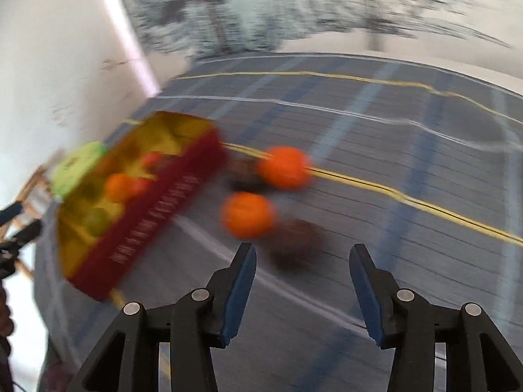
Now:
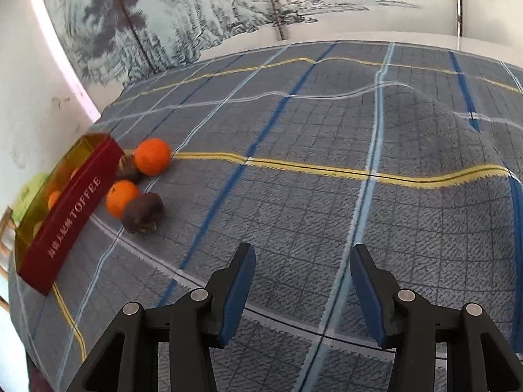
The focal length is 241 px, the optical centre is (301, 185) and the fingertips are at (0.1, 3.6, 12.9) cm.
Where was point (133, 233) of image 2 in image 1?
[279, 267]
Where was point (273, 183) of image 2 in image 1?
[442, 233]
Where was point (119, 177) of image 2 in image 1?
[235, 182]
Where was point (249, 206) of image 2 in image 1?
[426, 255]
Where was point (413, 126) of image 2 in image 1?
out of view
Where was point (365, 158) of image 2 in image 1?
[509, 221]
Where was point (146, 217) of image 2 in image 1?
[304, 253]
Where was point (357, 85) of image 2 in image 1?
[487, 136]
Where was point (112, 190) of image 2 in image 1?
[233, 201]
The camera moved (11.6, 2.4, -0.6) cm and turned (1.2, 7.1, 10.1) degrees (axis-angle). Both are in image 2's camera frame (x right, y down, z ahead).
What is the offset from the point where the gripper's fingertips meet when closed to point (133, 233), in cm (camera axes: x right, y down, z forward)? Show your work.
Same point in image 1: (279, 267)
Lens distortion: too large to triangulate
Depth ≈ 16.1 cm
Right of the camera ≈ -13.8 cm
Down from the camera ≈ 3.9 cm
From the fingertips = (right, down, depth) - fingertips = (-13.8, 3.9, 16.1) - (0.1, 3.6, 12.9) = (-13.9, 0.3, 3.2) cm
Would closing now pinch that exact spot? no
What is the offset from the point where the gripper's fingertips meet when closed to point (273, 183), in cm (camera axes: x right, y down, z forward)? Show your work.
Same point in image 1: (442, 233)
Lens distortion: too large to triangulate
Depth ≈ 17.9 cm
Right of the camera = (x - centre x) · depth / focal length = (273 - 301) · 17.9 / 241 = -2.1 cm
Down from the camera = (y - centre y) · depth / focal length = (183 - 185) · 17.9 / 241 = -0.1 cm
From the fingertips = (right, down, depth) - fingertips = (-2.1, -0.1, 17.9) - (0.1, 3.6, 12.9) = (-2.2, -3.7, 5.0) cm
Would closing now pinch that exact spot? no
